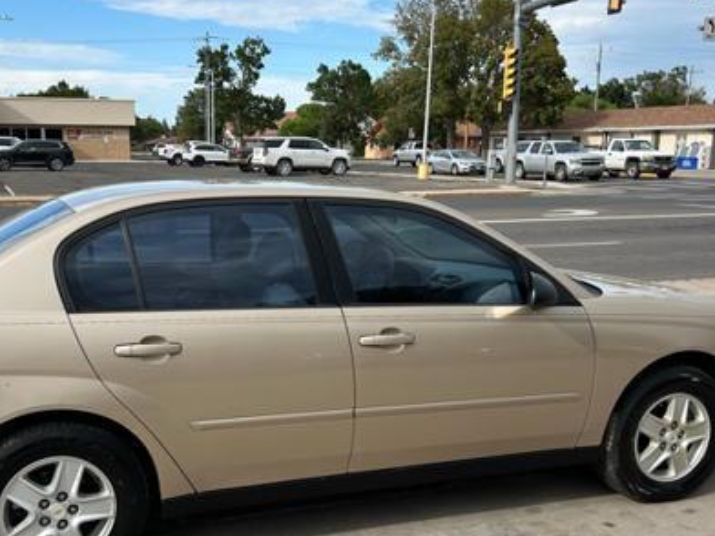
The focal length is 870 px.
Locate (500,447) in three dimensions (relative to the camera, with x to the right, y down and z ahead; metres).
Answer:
(0.64, 0.81, 3.94)

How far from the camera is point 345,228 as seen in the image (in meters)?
3.72

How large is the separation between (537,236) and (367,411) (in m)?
13.7

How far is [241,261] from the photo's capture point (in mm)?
3490

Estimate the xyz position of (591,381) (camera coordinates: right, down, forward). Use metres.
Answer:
(1.05, 0.52, 4.04)

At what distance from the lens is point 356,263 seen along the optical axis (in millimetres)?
3686

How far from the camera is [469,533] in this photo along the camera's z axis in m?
3.87

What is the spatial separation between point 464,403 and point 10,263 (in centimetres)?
195

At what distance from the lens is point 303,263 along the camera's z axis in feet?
11.7

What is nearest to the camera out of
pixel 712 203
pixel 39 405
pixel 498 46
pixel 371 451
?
pixel 39 405

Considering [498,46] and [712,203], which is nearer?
[712,203]

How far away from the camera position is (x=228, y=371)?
3.29m

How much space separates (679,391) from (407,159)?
194 ft

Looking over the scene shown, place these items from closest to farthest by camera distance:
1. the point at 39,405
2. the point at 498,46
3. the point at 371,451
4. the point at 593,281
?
the point at 39,405, the point at 371,451, the point at 593,281, the point at 498,46

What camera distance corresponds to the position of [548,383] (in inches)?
155

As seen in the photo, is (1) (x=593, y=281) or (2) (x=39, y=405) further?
(1) (x=593, y=281)

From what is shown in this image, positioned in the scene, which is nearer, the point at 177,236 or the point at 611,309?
the point at 177,236

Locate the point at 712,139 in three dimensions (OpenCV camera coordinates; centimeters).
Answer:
(2393, -861, 6255)

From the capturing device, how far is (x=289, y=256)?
3.57 metres

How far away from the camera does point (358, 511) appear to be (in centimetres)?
403

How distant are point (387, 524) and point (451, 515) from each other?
1.09 ft

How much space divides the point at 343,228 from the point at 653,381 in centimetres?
167

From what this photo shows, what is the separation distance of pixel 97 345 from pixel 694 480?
9.76 feet
